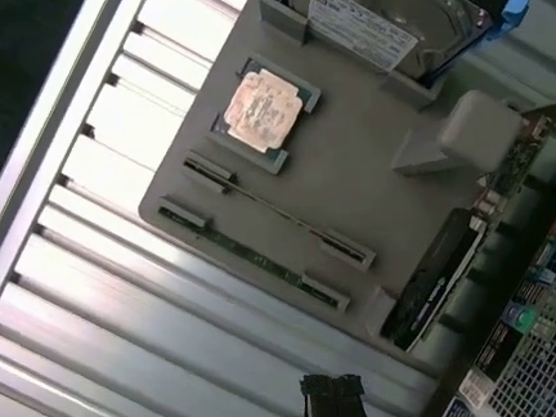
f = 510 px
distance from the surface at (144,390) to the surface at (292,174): 8 inches
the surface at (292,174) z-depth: 14 inches
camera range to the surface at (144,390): 15 inches
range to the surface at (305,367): 15 inches
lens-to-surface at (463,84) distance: 14 inches
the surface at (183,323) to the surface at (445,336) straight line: 8 inches
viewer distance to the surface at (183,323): 15 inches
